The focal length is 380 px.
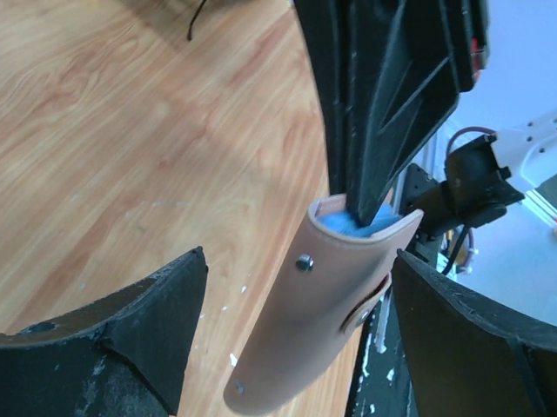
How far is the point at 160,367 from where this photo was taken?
100 mm

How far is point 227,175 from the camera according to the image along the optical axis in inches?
15.60

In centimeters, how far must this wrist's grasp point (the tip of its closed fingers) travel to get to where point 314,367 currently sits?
5.3

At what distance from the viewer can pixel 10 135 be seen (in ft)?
1.008

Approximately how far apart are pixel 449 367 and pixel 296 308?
0.068 meters

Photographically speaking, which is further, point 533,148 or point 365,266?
point 533,148

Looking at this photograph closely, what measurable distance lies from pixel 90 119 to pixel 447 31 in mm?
310

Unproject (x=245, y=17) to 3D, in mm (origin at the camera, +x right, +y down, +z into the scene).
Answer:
(-45, -269, 535)

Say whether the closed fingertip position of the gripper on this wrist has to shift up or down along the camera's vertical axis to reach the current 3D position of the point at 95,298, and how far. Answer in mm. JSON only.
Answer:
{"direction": "down", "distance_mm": 48}

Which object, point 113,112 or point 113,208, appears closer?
point 113,208

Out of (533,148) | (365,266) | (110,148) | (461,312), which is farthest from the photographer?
(533,148)

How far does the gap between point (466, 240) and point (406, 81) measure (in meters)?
0.486

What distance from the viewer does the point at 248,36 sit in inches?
20.42

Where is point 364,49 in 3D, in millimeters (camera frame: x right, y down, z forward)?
(31, -58, 135)

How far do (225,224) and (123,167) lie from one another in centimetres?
10.5

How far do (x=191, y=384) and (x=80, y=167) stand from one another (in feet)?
0.650

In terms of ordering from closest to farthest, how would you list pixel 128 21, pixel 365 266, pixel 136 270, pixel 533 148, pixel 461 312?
1. pixel 461 312
2. pixel 365 266
3. pixel 136 270
4. pixel 533 148
5. pixel 128 21

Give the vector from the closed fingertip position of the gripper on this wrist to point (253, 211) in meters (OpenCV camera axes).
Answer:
(-0.033, -0.016, 0.243)

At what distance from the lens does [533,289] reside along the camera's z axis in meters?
0.615

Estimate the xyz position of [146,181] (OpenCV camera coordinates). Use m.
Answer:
(-0.118, -0.025, 0.348)

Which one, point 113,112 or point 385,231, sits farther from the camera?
point 113,112

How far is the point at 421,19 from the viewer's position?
0.473 ft

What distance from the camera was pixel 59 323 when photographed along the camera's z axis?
3.12 inches

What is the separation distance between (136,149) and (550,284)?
72.8 cm

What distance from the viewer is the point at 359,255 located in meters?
0.133

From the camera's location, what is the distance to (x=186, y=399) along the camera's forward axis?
284 mm

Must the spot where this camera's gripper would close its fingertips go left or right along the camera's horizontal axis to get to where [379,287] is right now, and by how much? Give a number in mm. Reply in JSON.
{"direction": "right", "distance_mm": 33}
